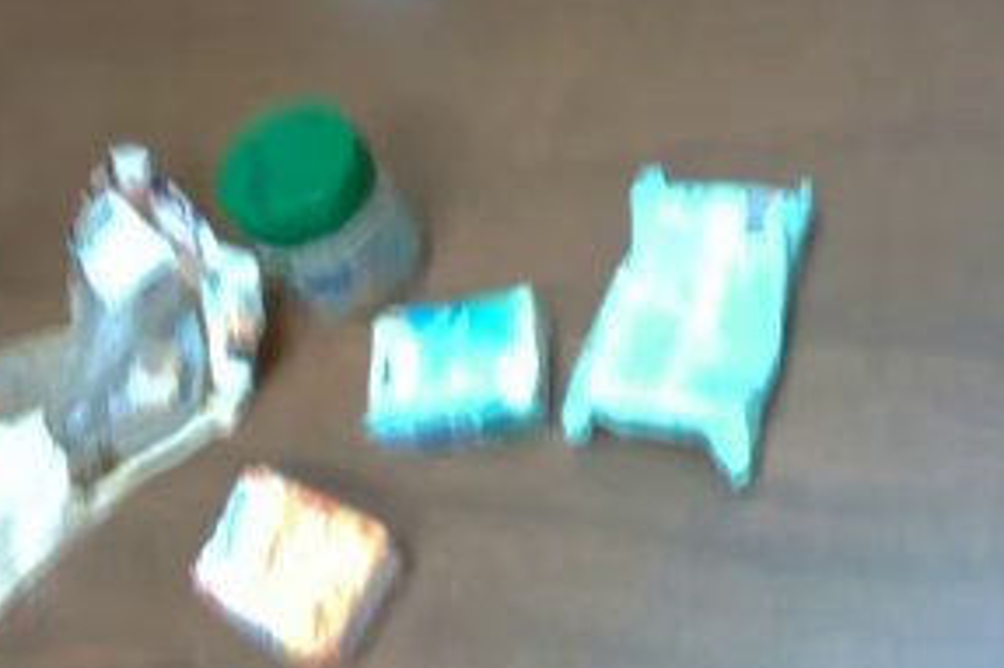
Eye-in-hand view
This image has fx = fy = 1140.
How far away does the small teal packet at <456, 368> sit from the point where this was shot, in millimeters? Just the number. 460
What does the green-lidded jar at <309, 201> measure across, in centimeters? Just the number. 6.2
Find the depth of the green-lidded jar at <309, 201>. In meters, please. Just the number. 0.463
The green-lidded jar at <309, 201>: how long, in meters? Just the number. 0.094
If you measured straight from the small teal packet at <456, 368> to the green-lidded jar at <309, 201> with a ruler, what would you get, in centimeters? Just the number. 9.1
